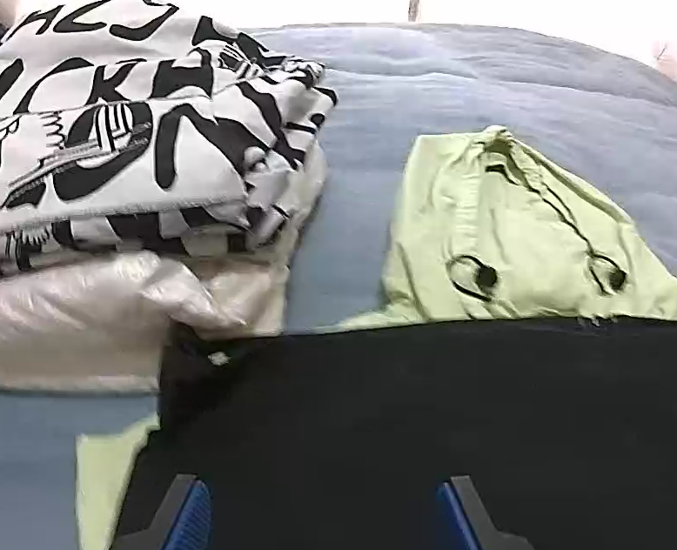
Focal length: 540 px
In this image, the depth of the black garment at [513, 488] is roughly 0.25 m.
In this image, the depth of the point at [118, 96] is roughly 0.32 m.
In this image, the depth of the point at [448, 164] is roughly 0.50 m.
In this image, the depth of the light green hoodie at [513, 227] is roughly 0.44 m.
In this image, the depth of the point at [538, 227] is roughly 0.44 m.
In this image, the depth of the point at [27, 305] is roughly 0.26 m.
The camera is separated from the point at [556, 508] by 0.24 m.
